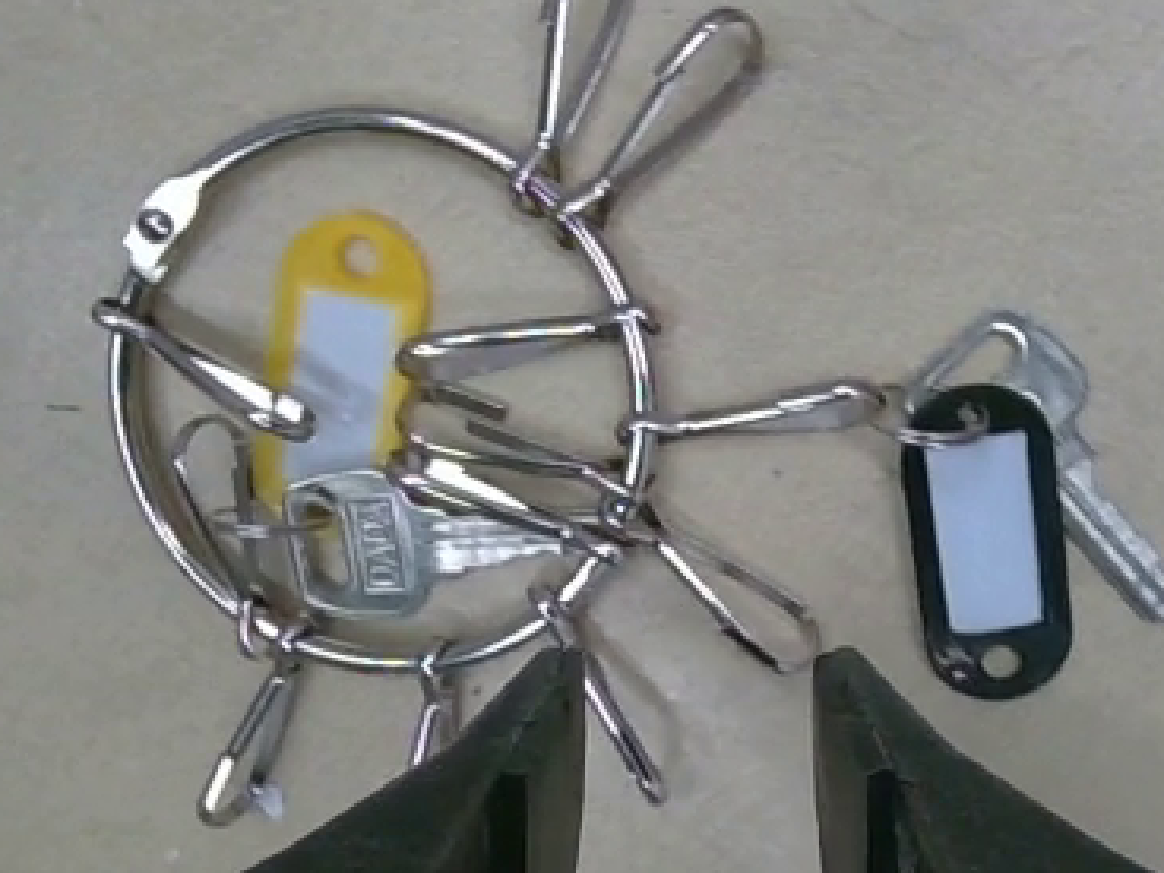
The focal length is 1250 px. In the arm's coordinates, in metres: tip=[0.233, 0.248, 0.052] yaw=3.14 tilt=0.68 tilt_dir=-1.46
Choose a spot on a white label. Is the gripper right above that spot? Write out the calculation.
White label: at (985, 501)
Spot straight below the gripper: (725, 585)
Offset right in the image ≈ 0.039 m
Offset up in the image ≈ 0.014 m
Image right, in the arm's axes = (cos(yaw), sin(yaw)) = (cos(3.14), sin(3.14)) = (-1.000, 0.002)
Image up, in the arm's axes = (-sin(yaw), cos(yaw)) = (-0.002, -1.000)
Move = offset right × image right + offset up × image up = 0.039 × (-1.000, 0.002) + 0.014 × (-0.002, -1.000) = (-0.039, -0.014) m
Target = tip + move = (0.233, 0.248) + (-0.039, -0.014) = (0.194, 0.234) m
Length of the move = √((-0.039)² + (-0.014)²) = 0.041 m
Lined up (within 0.02 m)? 0.041 ≥ 0.02, so no
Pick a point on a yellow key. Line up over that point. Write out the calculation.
Yellow key: at (352, 273)
Spot straight below the gripper: (725, 585)
Offset right in the image ≈ -0.055 m
Offset up in the image ≈ 0.048 m
Image right, in the arm's axes = (cos(yaw), sin(yaw)) = (cos(3.14), sin(3.14)) = (-1.000, 0.002)
Image up, in the arm's axes = (-sin(yaw), cos(yaw)) = (-0.002, -1.000)
Move = offset right × image right + offset up × image up = -0.055 × (-1.000, 0.002) + 0.048 × (-0.002, -1.000) = (0.055, -0.048) m
Target = tip + move = (0.233, 0.248) + (0.055, -0.048) = (0.288, 0.200) m
Length of the move = √(0.055² + (-0.048)²) = 0.073 m
Lined up before the move (within 0.02 m)? 0.073 ≥ 0.02, so no
